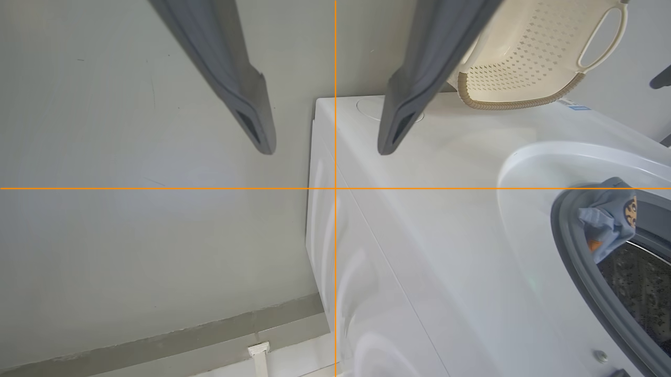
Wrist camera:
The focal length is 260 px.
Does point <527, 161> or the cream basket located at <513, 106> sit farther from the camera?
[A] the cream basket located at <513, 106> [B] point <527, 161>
A
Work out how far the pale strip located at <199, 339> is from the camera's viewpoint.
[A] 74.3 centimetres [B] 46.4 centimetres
A
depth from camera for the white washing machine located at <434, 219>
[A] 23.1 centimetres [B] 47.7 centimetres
A
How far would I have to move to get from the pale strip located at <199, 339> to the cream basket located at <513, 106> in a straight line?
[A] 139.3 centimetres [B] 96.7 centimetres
B
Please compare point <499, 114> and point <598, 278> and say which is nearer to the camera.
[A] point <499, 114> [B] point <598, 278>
B
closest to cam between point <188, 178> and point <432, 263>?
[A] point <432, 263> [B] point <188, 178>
A
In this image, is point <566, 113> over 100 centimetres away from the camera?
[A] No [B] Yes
A
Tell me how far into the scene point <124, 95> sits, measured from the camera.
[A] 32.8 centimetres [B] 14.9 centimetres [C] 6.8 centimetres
A
